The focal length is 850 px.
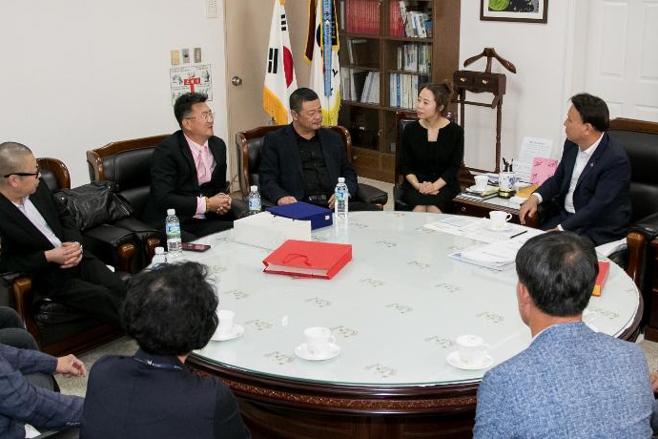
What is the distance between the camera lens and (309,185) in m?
5.01

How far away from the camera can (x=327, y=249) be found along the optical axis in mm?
3619

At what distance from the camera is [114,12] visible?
6304mm

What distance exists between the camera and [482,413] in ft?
5.99

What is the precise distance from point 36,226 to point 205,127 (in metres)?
1.13

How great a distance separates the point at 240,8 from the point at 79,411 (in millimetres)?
5192

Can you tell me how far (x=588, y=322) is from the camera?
2935 millimetres

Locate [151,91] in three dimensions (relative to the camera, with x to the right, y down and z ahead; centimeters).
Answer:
(-137, -99, 665)

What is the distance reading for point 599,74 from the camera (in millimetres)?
6704

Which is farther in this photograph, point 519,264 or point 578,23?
point 578,23

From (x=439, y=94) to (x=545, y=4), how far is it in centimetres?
219

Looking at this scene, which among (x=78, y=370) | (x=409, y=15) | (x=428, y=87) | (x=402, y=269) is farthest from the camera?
(x=409, y=15)

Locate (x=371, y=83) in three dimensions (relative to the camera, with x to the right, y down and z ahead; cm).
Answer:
(40, -126, 788)

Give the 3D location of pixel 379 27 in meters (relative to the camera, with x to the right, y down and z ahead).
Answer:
(0.45, -1.71, 7.56)

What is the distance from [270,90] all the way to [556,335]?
5671 millimetres

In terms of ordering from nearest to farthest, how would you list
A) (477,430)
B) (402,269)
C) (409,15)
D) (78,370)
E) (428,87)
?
(477,430) < (78,370) < (402,269) < (428,87) < (409,15)

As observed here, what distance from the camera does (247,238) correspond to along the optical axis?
393cm

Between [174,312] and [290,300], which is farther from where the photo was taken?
[290,300]

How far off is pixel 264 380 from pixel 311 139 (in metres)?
2.56

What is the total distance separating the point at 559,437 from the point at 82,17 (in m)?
5.29

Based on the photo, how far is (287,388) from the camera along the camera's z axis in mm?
2633

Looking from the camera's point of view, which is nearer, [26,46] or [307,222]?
[307,222]

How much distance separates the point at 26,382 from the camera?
2449 mm
